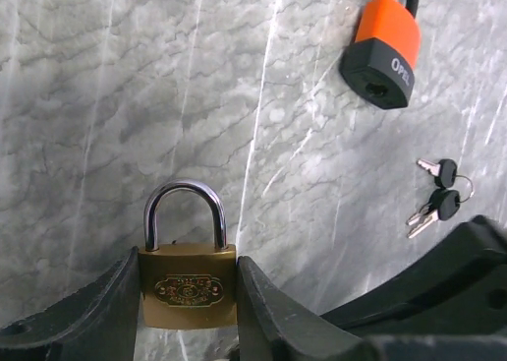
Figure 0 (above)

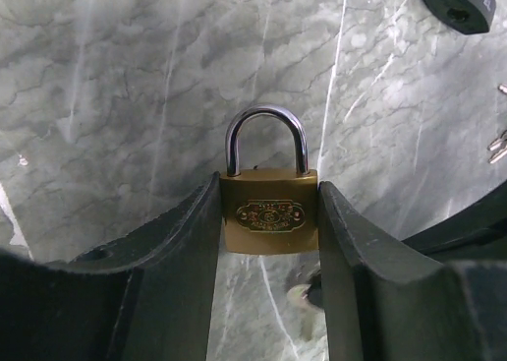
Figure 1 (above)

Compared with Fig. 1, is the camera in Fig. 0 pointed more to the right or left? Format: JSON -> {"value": "right"}
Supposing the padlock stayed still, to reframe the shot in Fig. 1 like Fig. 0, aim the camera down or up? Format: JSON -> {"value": "up"}
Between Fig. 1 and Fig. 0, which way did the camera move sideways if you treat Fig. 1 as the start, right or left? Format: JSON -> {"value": "right"}
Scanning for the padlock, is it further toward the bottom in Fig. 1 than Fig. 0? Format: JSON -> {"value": "no"}
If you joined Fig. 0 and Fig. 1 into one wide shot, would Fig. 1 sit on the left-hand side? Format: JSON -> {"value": "yes"}
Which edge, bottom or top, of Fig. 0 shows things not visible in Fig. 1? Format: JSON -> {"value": "top"}
